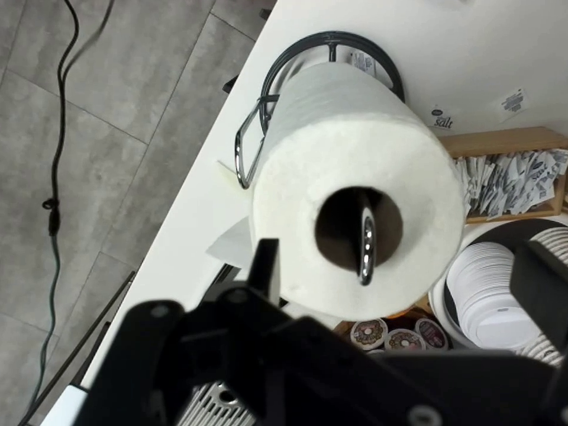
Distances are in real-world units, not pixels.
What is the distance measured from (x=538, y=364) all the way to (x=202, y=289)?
1.813ft

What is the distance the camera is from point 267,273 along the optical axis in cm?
13.1

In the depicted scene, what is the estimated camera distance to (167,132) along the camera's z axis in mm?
1419

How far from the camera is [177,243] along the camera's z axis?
586 mm

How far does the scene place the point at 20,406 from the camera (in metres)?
1.973

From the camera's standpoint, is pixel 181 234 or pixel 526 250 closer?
pixel 526 250

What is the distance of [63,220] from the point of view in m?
1.573

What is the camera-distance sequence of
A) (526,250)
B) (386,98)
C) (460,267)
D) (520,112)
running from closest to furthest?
(526,250), (386,98), (520,112), (460,267)

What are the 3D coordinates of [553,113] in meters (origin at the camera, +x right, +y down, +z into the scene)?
(0.312, -0.115, 0.484)

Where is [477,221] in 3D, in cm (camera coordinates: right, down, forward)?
(22.1, 1.0, 48.1)

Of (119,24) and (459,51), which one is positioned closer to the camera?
(459,51)

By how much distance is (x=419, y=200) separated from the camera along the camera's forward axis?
19.9cm

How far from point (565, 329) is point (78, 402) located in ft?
2.476

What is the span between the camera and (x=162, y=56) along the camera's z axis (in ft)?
4.347

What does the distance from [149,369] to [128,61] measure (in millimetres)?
1407

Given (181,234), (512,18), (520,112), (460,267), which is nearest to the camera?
(512,18)

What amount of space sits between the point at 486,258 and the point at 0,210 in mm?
1622

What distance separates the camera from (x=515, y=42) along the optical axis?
45.6 centimetres

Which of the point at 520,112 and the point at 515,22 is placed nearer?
the point at 515,22

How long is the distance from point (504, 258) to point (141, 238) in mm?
1326

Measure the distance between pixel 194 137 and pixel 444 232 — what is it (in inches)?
50.85

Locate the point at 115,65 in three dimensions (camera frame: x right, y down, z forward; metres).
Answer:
(-0.502, -0.443, 1.343)

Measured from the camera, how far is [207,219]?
0.568m
